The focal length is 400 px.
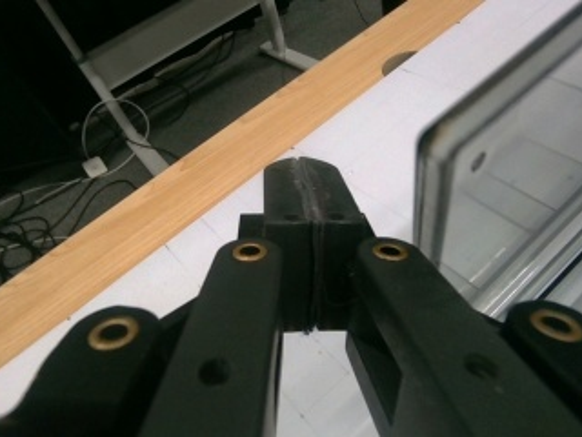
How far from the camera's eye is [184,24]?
1486mm

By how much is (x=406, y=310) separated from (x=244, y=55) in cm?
191.9

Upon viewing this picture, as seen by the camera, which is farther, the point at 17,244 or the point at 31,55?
the point at 17,244

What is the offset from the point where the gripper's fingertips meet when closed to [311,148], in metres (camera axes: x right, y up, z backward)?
(0.015, 0.049, -0.196)

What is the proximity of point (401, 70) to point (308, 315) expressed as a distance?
297 millimetres

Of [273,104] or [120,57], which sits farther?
[120,57]

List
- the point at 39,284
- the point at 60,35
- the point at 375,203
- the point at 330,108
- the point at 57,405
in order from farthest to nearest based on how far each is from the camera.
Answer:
the point at 60,35
the point at 330,108
the point at 39,284
the point at 375,203
the point at 57,405

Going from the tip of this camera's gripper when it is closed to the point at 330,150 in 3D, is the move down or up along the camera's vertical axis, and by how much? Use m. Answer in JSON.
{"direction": "up", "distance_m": 0.047}

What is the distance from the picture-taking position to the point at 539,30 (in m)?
0.325

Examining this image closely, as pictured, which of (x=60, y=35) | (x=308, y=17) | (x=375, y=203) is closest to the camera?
(x=375, y=203)

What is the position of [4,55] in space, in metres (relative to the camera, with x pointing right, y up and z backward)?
(-0.857, 0.488, -1.144)

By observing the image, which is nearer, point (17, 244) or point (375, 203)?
point (375, 203)

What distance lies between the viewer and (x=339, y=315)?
96mm

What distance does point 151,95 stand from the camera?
5.866 feet

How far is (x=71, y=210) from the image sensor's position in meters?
1.423

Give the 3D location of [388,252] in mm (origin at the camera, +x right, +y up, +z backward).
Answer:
(20, -7, -84)

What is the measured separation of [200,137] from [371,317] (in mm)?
1523

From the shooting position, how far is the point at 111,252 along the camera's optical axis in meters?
0.310

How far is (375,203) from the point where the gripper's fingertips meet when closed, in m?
0.159

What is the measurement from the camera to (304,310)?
95mm

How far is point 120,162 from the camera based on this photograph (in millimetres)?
1524

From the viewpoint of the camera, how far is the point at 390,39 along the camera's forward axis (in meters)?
0.404

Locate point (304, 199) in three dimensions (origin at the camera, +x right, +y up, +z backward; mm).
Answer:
(3, 5, -101)

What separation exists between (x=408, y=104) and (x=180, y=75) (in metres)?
1.751

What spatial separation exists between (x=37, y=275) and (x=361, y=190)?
0.267m

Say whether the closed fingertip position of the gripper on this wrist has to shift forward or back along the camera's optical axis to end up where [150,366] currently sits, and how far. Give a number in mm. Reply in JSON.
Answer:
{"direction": "back", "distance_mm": 50}

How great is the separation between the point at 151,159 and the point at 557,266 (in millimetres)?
1460
